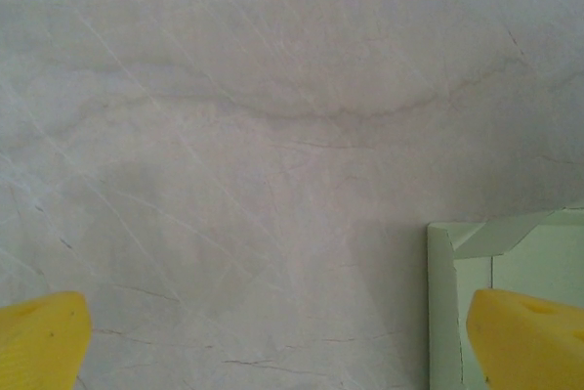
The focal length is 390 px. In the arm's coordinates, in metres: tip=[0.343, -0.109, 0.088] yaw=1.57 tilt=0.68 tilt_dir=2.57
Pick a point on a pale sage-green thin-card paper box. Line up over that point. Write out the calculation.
Pale sage-green thin-card paper box: pixel (537, 253)
Spot straight below the gripper: (208, 270)
Gap right in the picture ≈ 0.198 m
Gap up in the picture ≈ -0.004 m
Picture right, in the arm's axes = (cos(yaw), sin(yaw)) = (cos(1.57), sin(1.57)) = (0.001, 1.000)
Picture up, in the arm's axes = (-sin(yaw), cos(yaw)) = (-1.000, 0.001)
Move = gap right * picture right + gap up * picture up = 0.198 * (0.001, 1.000) + (-0.004) * (-1.000, 0.001) = (0.004, 0.198) m
Goal = tip + move = (0.343, -0.109) + (0.004, 0.198) = (0.347, 0.089) m
Distance to move = sqrt(0.004^2 + 0.198^2) = 0.198 m
Lined up before moving (within 0.02 m)? 0.198 >= 0.02, so no
